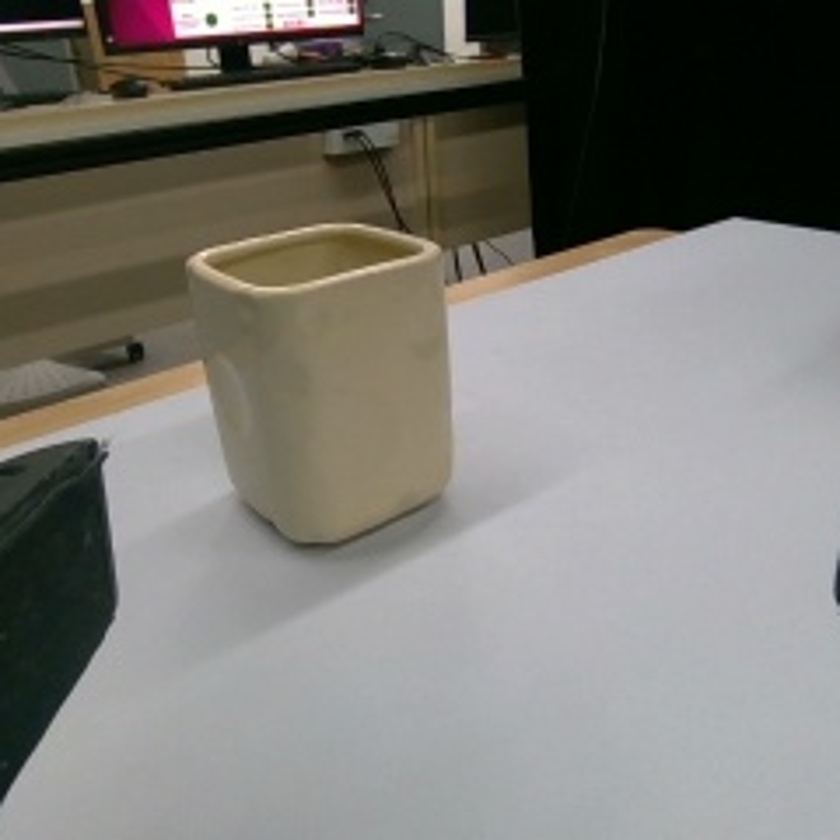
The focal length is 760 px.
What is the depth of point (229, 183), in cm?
149.8
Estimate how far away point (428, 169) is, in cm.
175.0
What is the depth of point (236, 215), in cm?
152.9
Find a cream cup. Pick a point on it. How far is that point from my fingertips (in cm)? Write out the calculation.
Where the fingertips would meet: pixel (458, 470), depth ≈ 11.4 cm
Cream cup: pixel (327, 376), depth ≈ 26.4 cm
Forward = object depth - fingertip depth = 26.4 - 11.4 = 15.0 cm
Right of the fingertips ≈ -3.3 cm
Down from the fingertips ≈ -2.3 cm
Straight-line distance = √(forward² + right² + down²) = √(15.0² + (-3.3)² + (-2.3)²) = 15.5 cm
